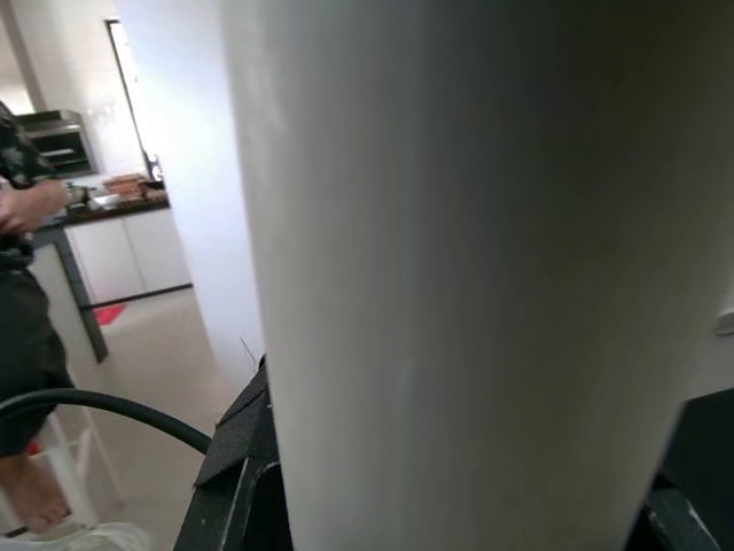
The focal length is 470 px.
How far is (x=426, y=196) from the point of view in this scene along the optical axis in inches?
1.67

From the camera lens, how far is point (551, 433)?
0.053 meters

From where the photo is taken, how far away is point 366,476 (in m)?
0.058

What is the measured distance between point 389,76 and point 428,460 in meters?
0.043

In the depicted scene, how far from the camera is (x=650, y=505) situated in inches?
2.53

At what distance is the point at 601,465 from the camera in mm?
57

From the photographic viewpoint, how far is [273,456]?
6.6cm

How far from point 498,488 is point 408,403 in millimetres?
17

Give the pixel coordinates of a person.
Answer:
(30,310)

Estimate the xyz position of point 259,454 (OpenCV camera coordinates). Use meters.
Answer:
(-0.015, 0.026, 0.065)

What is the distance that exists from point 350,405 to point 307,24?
0.132 feet

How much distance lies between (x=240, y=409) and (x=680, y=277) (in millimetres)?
64

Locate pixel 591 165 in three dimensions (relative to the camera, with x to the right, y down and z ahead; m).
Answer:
(0.020, -0.009, 0.040)

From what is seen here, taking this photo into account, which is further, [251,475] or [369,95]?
[251,475]

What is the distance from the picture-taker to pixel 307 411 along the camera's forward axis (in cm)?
5.9

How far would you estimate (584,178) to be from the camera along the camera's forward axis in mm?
41

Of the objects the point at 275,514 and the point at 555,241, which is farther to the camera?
the point at 275,514

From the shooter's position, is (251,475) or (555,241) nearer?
(555,241)
